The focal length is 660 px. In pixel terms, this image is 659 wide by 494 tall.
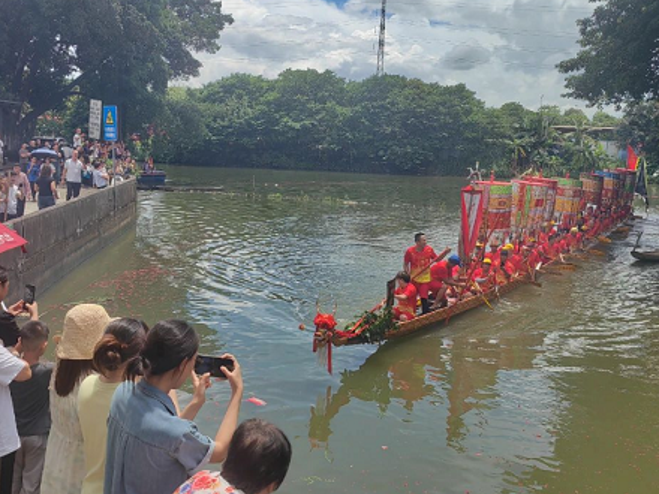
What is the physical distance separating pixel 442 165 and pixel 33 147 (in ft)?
143

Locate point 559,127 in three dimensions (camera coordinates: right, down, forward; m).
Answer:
(22.59, -11.73, 66.39)

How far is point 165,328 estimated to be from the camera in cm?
274

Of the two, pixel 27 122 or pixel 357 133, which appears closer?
pixel 27 122

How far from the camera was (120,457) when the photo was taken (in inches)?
109

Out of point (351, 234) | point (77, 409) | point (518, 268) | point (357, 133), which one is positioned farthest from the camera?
point (357, 133)

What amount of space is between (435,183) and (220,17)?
2153cm

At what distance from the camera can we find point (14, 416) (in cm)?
393

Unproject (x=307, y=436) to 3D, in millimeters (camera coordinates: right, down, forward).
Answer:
(-273, 2361, 8249)

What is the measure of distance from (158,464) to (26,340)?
1851 millimetres

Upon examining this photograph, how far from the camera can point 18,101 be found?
3388cm

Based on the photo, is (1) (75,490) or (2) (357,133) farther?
(2) (357,133)

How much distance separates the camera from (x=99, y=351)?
3077 millimetres

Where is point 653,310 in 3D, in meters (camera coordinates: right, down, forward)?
(7.41, 1.46, 15.55)

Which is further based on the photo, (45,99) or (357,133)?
(357,133)

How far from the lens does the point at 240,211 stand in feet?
96.6

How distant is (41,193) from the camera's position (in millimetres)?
16358

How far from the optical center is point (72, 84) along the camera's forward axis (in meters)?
37.0

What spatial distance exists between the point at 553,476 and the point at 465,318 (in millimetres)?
6060

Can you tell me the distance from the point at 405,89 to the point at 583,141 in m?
16.9

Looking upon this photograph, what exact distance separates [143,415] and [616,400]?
8.93 meters

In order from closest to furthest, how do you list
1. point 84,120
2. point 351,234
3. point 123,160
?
point 351,234 → point 123,160 → point 84,120

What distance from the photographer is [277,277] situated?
54.5 ft
